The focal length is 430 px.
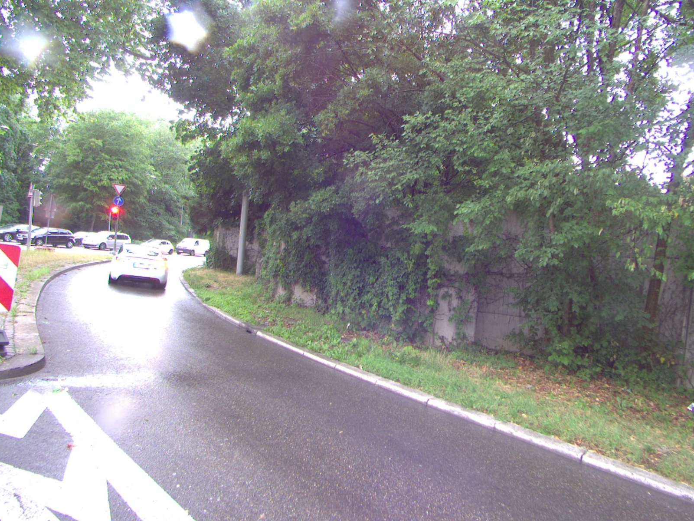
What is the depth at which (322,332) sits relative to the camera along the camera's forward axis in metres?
9.45

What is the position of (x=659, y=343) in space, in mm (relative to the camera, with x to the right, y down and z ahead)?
(5691, 1445, 7594)

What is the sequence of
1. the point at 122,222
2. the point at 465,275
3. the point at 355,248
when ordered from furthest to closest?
the point at 122,222, the point at 355,248, the point at 465,275

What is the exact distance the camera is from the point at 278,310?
12.0m

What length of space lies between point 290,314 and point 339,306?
97.6 inches

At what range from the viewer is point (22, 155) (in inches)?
2264

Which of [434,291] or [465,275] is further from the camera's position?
[465,275]

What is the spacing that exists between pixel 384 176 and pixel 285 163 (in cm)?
354

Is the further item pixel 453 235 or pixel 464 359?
pixel 453 235

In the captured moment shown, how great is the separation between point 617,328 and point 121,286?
1463 centimetres

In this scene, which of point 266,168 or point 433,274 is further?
point 266,168

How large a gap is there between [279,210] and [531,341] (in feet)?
23.8

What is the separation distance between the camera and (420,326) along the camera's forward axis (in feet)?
30.9

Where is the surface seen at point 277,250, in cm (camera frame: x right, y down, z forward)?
(-233, -33, 1450)

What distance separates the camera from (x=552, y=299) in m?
7.26

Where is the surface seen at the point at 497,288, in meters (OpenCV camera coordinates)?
(3.57, 0.64, 10.04)

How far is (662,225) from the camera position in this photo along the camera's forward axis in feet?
16.1

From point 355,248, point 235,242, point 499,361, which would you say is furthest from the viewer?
point 235,242

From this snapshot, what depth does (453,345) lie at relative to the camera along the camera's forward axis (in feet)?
30.6

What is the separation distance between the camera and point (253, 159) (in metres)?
9.75

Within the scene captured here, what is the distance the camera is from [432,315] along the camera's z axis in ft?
30.6

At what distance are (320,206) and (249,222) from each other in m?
17.1

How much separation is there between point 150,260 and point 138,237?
2164 inches
